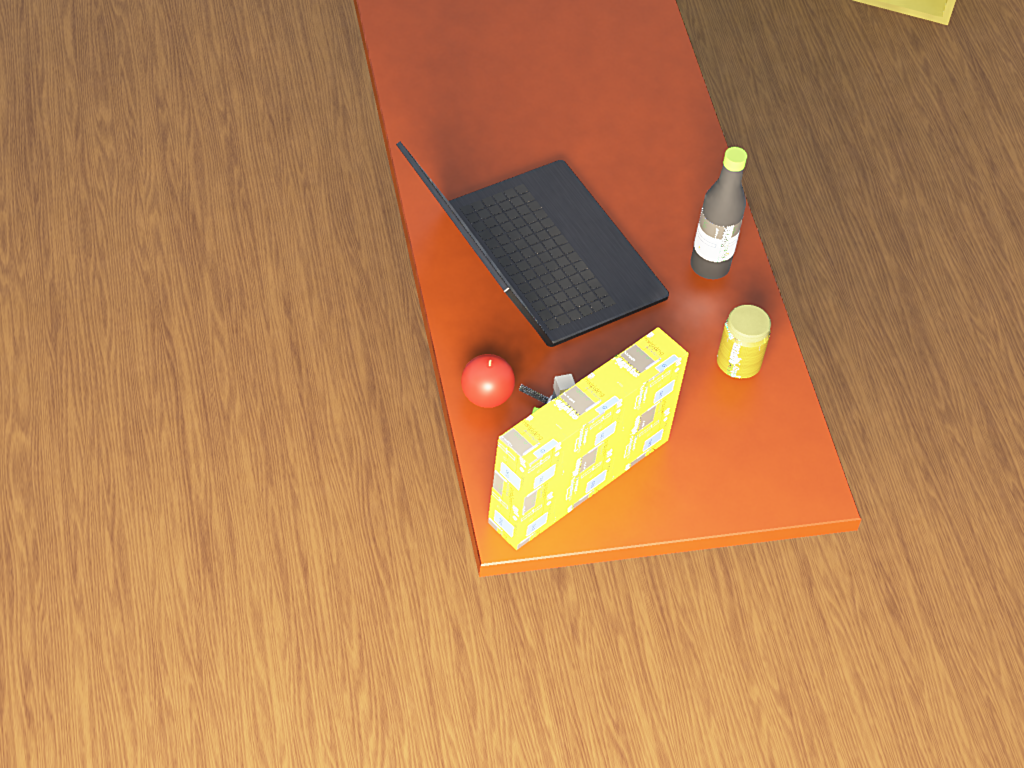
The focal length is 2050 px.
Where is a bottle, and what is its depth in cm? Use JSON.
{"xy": [720, 219], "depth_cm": 291.7}
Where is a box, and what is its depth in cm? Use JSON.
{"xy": [585, 437], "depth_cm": 261.6}
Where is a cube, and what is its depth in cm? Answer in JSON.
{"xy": [563, 383], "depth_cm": 273.6}
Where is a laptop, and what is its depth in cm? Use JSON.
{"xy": [552, 250], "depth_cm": 301.1}
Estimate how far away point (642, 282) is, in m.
2.988
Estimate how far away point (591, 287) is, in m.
2.973
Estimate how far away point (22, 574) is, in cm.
347.2
